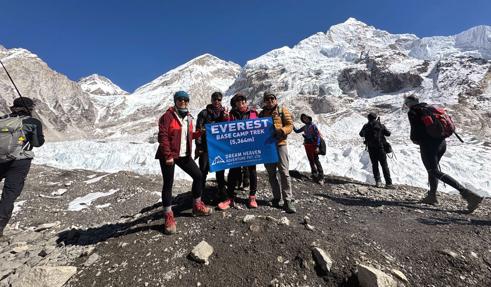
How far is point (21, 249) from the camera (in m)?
3.040
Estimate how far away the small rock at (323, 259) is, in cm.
216.4
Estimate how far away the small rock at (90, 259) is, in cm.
251.4
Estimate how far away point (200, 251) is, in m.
2.420
